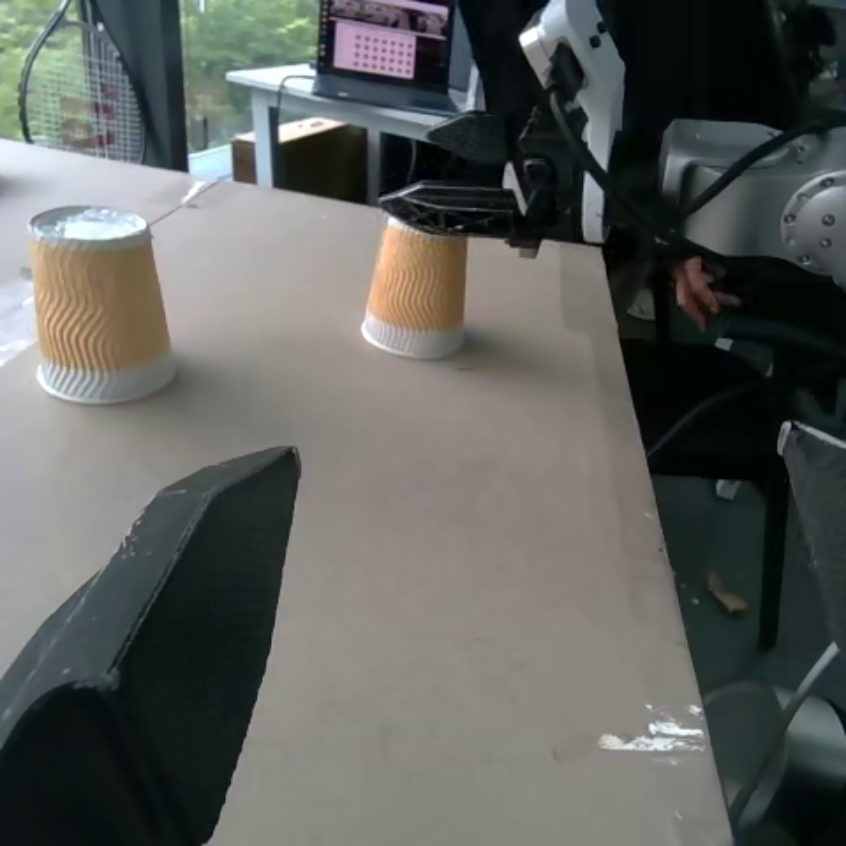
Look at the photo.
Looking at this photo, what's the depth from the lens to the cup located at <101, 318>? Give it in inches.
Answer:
It's roughly 13 in from the lens.
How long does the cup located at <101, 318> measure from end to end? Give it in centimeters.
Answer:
Maybe 10 cm.
